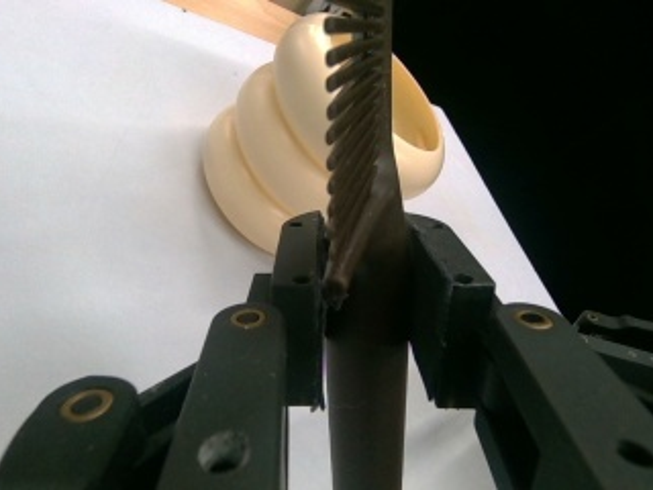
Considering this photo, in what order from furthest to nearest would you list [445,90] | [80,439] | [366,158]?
[445,90] > [366,158] > [80,439]

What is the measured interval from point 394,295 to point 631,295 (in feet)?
3.777

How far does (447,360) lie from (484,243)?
41.9cm

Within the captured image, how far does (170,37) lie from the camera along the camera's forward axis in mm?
285

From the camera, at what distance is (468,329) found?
0.079 metres

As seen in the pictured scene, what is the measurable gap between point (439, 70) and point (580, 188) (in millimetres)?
527

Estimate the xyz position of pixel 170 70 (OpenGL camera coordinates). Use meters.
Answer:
(-0.096, 0.107, -0.270)

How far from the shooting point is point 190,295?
0.203 metres

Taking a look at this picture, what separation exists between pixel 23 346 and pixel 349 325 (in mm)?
123

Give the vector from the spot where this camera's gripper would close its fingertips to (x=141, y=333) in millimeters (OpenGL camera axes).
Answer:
(-83, -34, -67)

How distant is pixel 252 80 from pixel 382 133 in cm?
14.7

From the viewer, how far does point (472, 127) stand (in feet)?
4.165

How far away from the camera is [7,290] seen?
15.3cm

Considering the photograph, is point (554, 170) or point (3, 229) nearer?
point (3, 229)

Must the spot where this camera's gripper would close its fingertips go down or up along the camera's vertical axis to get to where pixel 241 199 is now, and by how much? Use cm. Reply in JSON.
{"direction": "up", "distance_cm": 2.5}

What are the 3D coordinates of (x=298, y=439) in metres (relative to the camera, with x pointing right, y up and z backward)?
(-0.013, -0.091, -0.206)

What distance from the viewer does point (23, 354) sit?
147 mm

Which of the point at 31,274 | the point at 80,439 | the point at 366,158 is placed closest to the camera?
the point at 80,439

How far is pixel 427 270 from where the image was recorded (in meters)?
0.088

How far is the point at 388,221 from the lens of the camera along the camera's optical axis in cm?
9.1

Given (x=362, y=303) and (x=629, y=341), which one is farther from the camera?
(x=629, y=341)

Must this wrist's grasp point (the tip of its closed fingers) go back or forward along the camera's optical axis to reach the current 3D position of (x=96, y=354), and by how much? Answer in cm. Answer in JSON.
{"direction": "forward", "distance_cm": 5.2}

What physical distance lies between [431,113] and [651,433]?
21.5 centimetres

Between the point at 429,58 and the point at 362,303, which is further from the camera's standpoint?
the point at 429,58

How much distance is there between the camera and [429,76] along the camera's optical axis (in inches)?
53.03

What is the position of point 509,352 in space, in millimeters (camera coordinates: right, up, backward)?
(28, -16, -68)

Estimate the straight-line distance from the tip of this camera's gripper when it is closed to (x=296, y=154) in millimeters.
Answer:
99
